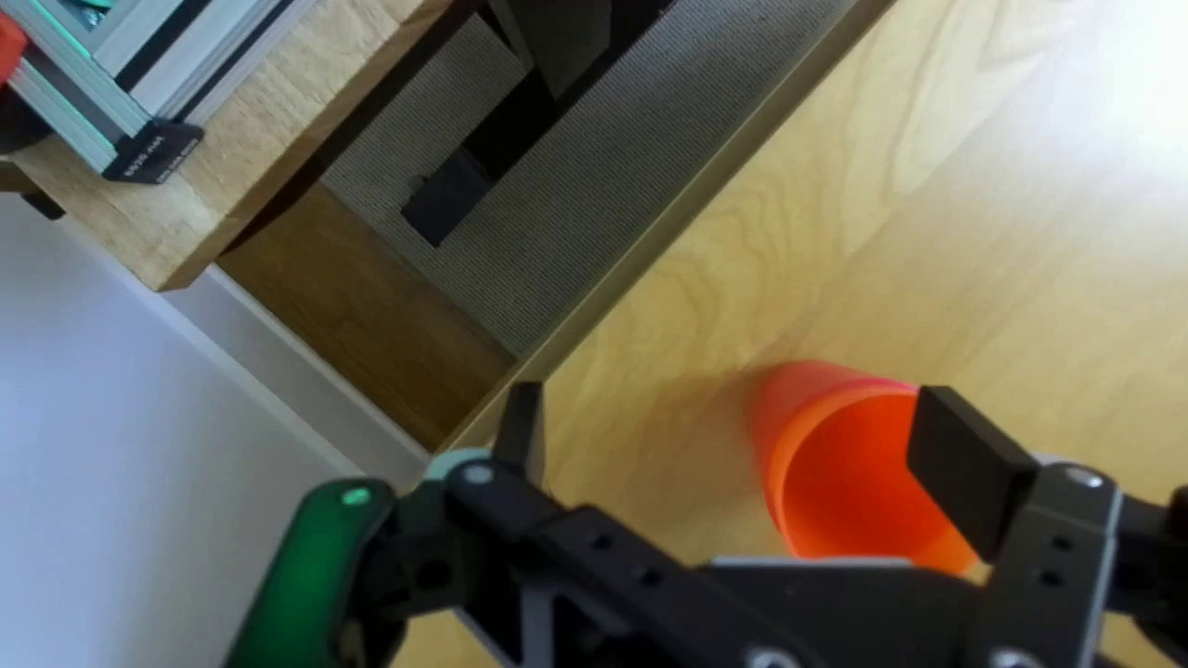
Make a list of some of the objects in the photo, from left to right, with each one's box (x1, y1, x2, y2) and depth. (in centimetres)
wooden table: [14, 0, 452, 290]; 35.6 cm
wooden table: [536, 0, 1188, 562]; 31.5 cm
orange plastic cup: [749, 361, 975, 574]; 32.3 cm

